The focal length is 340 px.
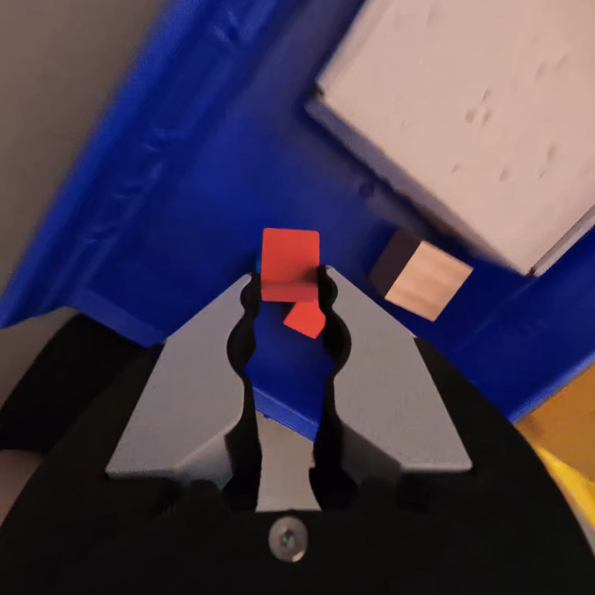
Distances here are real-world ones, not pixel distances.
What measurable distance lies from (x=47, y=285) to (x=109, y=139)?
69 millimetres

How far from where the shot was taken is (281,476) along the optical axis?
0.319 meters

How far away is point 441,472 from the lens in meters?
0.063

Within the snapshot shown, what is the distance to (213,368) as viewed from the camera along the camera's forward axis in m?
0.085

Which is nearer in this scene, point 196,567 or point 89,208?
point 196,567

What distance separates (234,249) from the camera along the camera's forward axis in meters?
0.223

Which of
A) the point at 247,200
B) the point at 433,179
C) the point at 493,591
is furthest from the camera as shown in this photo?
the point at 247,200

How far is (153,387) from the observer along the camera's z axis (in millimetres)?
80

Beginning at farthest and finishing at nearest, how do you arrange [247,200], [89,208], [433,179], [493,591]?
[247,200] > [433,179] > [89,208] > [493,591]

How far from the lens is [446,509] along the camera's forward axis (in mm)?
57

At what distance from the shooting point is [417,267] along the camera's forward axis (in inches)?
7.77

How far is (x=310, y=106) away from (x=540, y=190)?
4.88 inches

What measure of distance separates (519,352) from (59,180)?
27.7 centimetres

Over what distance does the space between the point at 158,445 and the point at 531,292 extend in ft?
0.674

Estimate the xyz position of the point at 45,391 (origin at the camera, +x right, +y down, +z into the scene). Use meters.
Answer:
(-0.178, 0.066, 0.233)

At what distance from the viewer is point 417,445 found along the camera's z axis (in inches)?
2.65

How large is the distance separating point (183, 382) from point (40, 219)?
19.3cm

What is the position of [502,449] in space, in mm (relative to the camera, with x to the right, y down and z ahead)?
(40, 30, 67)

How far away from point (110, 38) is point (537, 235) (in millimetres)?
245

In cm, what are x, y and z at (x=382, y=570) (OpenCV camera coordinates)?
(1.2, 3.8, 4.6)

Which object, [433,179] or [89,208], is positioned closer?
[89,208]

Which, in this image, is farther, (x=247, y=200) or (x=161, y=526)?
(x=247, y=200)

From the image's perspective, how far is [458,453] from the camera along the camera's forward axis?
0.066 metres
